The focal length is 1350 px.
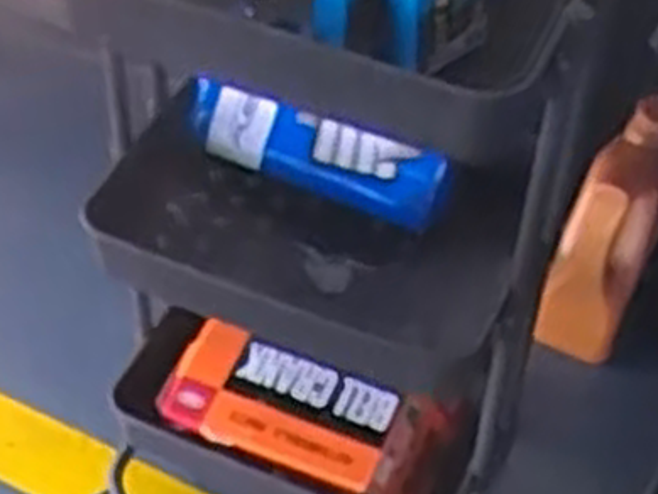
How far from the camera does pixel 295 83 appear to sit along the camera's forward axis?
1.02m

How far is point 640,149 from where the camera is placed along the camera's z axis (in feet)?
5.43

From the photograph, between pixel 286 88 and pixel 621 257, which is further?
pixel 621 257

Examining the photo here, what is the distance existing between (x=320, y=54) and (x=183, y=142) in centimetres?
36.2

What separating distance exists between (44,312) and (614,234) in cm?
76.0

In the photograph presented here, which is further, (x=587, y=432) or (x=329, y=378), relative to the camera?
(x=587, y=432)

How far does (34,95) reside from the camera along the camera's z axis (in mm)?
1803

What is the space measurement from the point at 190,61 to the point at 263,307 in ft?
0.95

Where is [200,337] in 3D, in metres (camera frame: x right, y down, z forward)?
(-0.139, 0.098, 1.464)

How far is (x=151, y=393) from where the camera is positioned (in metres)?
1.48

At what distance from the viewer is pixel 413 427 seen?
1.44 m

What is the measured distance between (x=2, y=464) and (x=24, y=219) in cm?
39.0

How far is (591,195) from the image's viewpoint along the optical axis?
159.5cm

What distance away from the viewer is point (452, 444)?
56.67 inches

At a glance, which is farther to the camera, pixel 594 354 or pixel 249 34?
pixel 594 354

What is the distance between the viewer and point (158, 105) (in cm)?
136.9

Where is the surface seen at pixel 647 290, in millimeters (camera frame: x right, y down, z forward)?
(394, 56, 1749)

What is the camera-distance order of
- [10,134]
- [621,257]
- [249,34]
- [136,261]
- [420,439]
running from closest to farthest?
[249,34], [136,261], [420,439], [621,257], [10,134]

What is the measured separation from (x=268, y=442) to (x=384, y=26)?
1.774 ft

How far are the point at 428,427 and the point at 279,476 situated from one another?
0.17 metres

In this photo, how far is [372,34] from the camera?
103.2 cm

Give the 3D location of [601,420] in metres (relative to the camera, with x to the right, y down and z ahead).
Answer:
(0.365, 0.235, 1.866)

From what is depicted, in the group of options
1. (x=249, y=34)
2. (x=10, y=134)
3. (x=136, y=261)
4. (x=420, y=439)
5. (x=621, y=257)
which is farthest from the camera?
(x=10, y=134)
